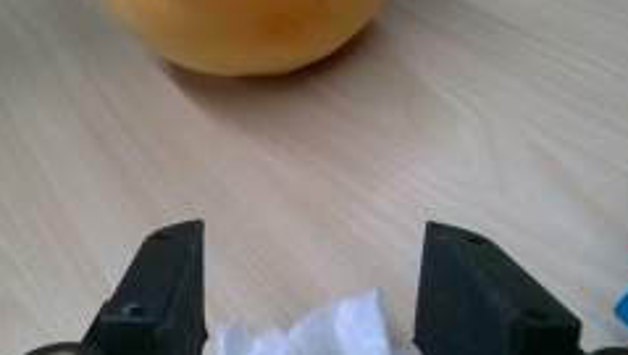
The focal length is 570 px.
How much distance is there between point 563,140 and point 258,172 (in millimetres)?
111

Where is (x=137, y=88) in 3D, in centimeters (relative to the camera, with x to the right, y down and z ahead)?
(-8.8, -4.5, 28.3)

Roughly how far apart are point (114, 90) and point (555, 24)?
8.08 inches

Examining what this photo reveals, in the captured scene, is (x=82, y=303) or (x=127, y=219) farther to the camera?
(x=127, y=219)

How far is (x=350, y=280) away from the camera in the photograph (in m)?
0.186

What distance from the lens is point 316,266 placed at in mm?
191

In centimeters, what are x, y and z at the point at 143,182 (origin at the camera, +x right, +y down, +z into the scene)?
(-7.2, 0.2, 23.5)

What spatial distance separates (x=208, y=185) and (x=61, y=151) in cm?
8.4

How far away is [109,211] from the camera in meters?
0.226

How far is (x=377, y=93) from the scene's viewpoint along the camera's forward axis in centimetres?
24.6

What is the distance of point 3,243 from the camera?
0.225 m

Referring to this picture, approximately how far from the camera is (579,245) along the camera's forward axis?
181 mm

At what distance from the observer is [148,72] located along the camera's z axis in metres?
0.291

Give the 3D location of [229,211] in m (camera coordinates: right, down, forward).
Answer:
(-0.032, 0.013, 0.215)

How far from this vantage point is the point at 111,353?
0.226ft

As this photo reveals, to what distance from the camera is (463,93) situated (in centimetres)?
23.7

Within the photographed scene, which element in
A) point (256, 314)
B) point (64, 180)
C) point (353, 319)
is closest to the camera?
point (353, 319)

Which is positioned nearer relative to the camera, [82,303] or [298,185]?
[82,303]

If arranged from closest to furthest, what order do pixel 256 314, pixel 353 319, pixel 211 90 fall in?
1. pixel 353 319
2. pixel 256 314
3. pixel 211 90

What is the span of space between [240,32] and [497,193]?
10.8 centimetres

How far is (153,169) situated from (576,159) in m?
0.161
